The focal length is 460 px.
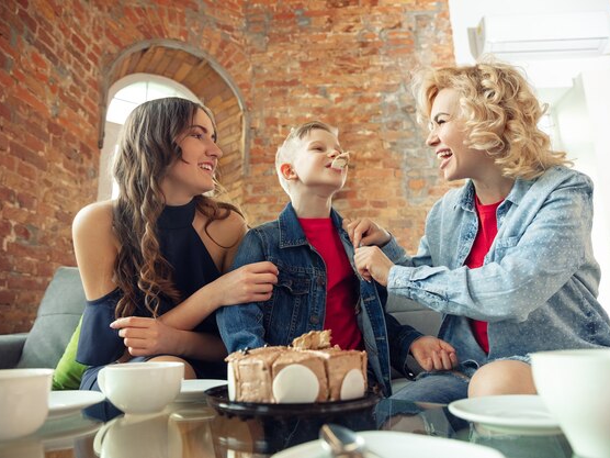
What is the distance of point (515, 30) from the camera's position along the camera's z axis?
12.0 feet

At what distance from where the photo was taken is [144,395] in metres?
0.64

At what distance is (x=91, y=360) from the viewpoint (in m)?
1.27

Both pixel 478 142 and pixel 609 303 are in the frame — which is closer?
pixel 478 142

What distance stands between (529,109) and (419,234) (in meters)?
2.38

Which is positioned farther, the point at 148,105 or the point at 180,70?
the point at 180,70

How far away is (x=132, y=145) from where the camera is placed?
5.24 feet

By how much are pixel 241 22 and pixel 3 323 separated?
117 inches

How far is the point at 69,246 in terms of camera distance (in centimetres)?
290

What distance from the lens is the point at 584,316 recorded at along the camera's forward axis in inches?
45.5

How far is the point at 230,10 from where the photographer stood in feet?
13.1

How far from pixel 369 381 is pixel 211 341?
48 centimetres

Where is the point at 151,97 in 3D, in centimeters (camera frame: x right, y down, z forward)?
(-130, -112, 399)

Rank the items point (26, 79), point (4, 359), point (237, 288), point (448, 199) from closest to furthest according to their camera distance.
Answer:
point (237, 288) → point (448, 199) → point (4, 359) → point (26, 79)

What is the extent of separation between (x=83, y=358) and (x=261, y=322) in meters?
0.48

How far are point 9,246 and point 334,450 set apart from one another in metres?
2.57

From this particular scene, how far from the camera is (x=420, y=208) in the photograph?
3.71 metres

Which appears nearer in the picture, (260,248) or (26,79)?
(260,248)

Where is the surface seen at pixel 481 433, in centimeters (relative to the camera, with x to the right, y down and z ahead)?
(21, 24, 54)

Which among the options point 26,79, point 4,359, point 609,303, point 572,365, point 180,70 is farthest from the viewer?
point 180,70

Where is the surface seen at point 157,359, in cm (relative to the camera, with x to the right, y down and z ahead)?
(-35, 31, 112)

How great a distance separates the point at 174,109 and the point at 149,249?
51cm

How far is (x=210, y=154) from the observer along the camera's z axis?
160 centimetres
